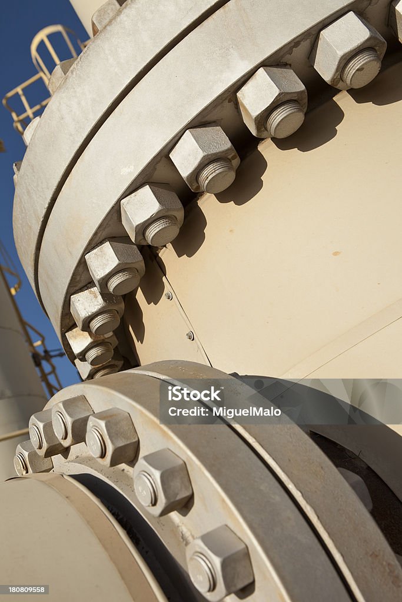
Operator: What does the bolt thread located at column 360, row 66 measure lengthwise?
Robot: roughly 5.0 cm
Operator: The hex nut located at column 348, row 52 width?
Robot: roughly 8.0 cm
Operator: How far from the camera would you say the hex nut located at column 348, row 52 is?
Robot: roughly 99.0 cm
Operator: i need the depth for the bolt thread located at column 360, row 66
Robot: roughly 100.0 cm
